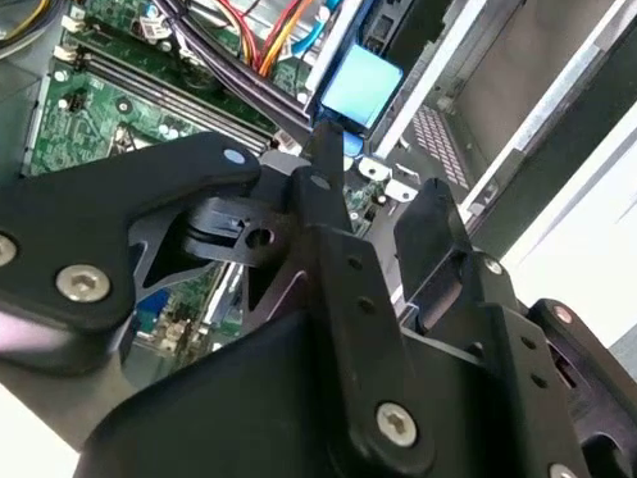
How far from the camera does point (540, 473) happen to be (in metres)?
0.068

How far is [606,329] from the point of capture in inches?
18.18

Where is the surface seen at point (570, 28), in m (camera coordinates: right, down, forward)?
(0.116, -0.097, 0.221)

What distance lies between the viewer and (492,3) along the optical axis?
1.025 feet

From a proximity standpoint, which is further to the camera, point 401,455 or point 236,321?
point 236,321

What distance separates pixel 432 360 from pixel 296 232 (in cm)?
3.7

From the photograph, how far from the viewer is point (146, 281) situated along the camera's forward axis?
0.330 ft

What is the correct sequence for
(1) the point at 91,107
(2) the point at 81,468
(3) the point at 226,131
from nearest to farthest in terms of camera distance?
(2) the point at 81,468 → (3) the point at 226,131 → (1) the point at 91,107

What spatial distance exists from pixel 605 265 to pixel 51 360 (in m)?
0.453

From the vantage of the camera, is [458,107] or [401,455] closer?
[401,455]

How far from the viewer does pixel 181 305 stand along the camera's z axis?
1.480 ft

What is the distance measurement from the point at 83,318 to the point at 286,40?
24.8 cm

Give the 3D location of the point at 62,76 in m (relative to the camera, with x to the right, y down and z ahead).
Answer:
(-0.173, -0.110, 0.341)

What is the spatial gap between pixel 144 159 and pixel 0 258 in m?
0.035

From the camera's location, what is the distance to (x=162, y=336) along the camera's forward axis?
1.433 ft

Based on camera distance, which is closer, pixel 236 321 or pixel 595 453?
pixel 595 453

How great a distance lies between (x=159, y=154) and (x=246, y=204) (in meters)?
0.020

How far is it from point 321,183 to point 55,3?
28.5 centimetres

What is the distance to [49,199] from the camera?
7.7 centimetres

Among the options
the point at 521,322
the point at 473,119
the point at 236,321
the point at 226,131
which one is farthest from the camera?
the point at 236,321

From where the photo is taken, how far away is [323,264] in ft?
0.287

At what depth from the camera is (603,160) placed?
1.218 ft

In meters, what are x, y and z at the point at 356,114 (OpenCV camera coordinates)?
(0.015, -0.050, 0.200)
